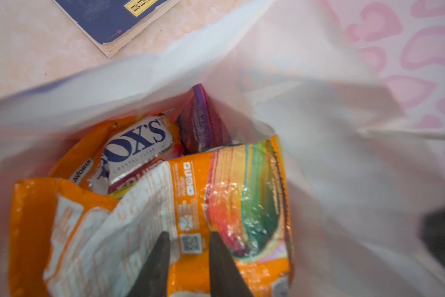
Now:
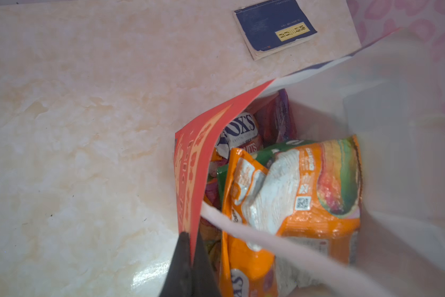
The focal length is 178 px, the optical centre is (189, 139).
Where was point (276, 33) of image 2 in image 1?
[126, 6]
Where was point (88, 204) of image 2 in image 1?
out of view
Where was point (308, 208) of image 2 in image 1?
moved
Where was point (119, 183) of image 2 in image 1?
out of view
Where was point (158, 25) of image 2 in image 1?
out of view
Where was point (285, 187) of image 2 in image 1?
moved
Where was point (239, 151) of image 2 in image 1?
moved
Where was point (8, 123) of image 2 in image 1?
out of view
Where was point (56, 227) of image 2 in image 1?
out of view
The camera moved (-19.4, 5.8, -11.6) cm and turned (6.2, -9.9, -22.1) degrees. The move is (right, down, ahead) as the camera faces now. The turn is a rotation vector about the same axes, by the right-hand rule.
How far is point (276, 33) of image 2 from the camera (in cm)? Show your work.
Same point in image 1: (126, 6)
Lens distortion: small, but non-square pixels can throw off triangulation
Estimated depth ≈ 45.2 cm
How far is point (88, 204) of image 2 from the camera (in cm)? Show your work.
Same point in image 1: out of view, so can't triangulate
Estimated depth ≈ 34.4 cm
